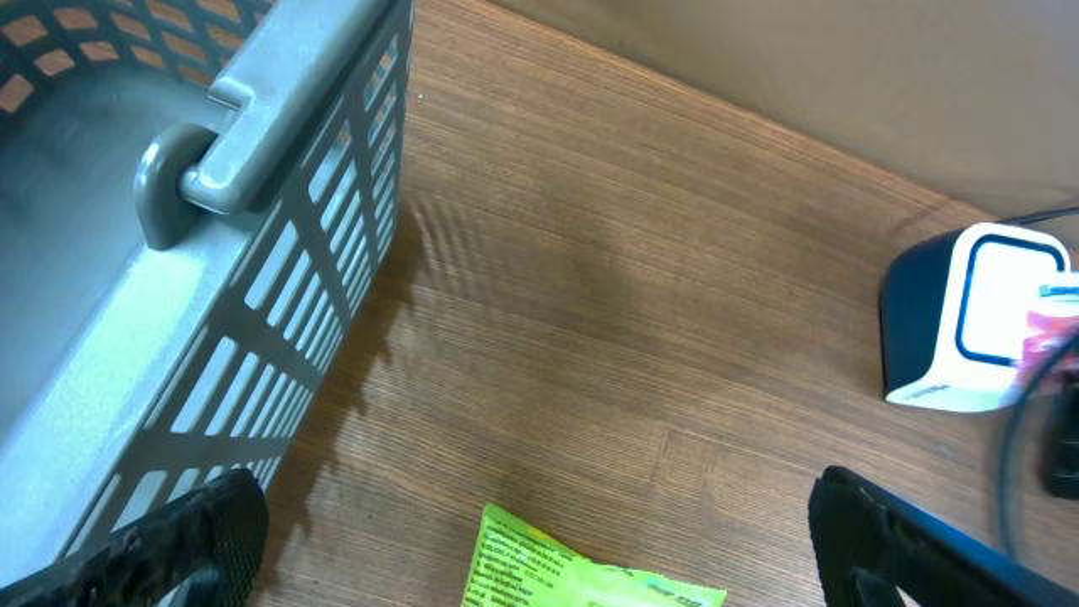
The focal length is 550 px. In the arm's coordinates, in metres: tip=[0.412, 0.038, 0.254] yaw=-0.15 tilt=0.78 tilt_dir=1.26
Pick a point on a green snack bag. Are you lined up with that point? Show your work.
Green snack bag: at (530, 574)
Going straight down, the gripper lands at: (472, 485)
Offset right in the picture ≈ 0.033 m
Offset up in the picture ≈ -0.047 m
Picture right, in the arm's axes = (cos(yaw), sin(yaw)) = (cos(-0.15), sin(-0.15)) = (0.989, -0.149)
Picture up, in the arm's axes = (-sin(yaw), cos(yaw)) = (0.149, 0.989)
Move = offset right · picture right + offset up · picture up = 0.033 · (0.989, -0.149) + (-0.047) · (0.149, 0.989) = (0.026, -0.051) m
Target = tip + move = (0.412, 0.038) + (0.026, -0.051) = (0.438, -0.013) m
Length of the move = √(0.026² + (-0.051)²) = 0.057 m
Lined up (within 0.02 m)? 0.057 ≥ 0.02, so no
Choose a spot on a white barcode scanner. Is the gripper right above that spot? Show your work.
White barcode scanner: at (965, 279)
Going straight down, the gripper lands at: (472, 485)
Offset right in the picture ≈ 0.312 m
Offset up in the picture ≈ 0.133 m
Picture right, in the arm's axes = (cos(yaw), sin(yaw)) = (cos(-0.15), sin(-0.15)) = (0.989, -0.149)
Picture up, in the arm's axes = (-sin(yaw), cos(yaw)) = (0.149, 0.989)
Move = offset right · picture right + offset up · picture up = 0.312 · (0.989, -0.149) + 0.133 · (0.149, 0.989) = (0.328, 0.085) m
Target = tip + move = (0.412, 0.038) + (0.328, 0.085) = (0.740, 0.123) m
Length of the move = √(0.328² + 0.085²) = 0.339 m
Lined up (within 0.02 m)? 0.339 ≥ 0.02, so no
